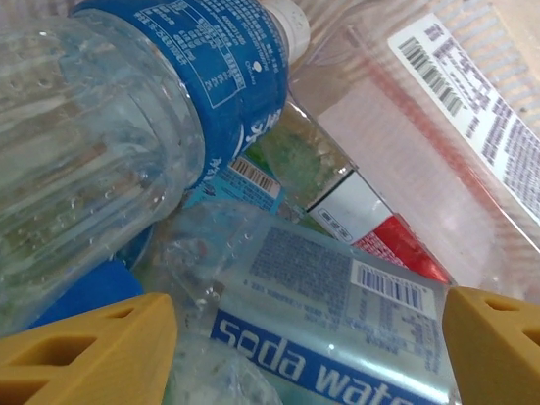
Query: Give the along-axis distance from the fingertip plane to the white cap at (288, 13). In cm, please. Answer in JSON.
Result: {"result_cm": 8.7}
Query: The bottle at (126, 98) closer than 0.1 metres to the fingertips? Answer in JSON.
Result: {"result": true}
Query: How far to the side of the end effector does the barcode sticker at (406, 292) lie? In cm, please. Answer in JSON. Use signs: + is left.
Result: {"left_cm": -3.6}
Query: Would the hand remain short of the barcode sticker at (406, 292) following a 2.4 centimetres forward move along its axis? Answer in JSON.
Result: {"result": true}
